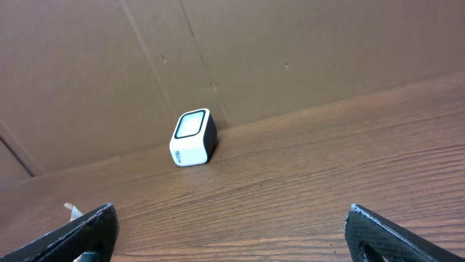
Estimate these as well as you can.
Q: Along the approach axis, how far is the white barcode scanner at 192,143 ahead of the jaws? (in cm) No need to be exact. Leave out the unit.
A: 38
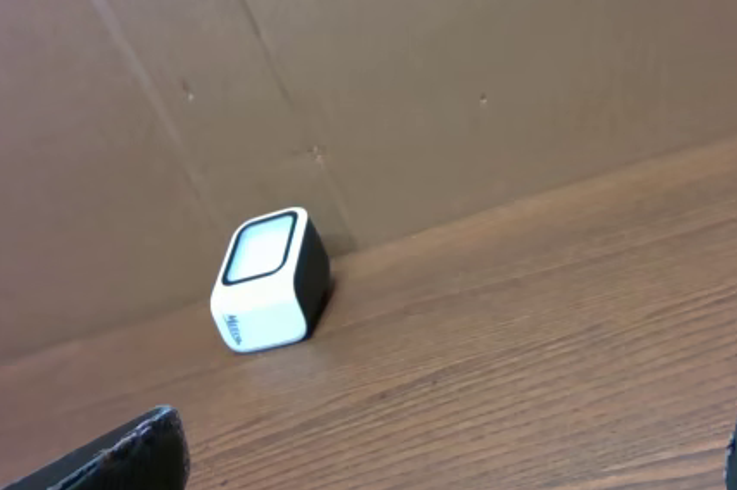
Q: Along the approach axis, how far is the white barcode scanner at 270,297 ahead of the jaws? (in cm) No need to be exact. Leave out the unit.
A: 36
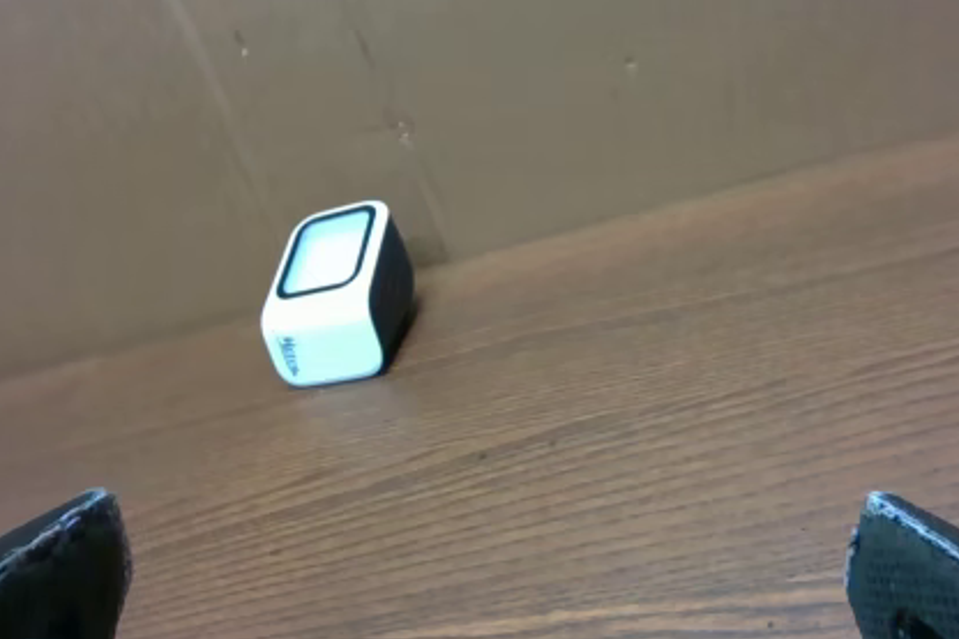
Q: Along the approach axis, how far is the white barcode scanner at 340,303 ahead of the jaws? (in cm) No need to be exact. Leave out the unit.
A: 38
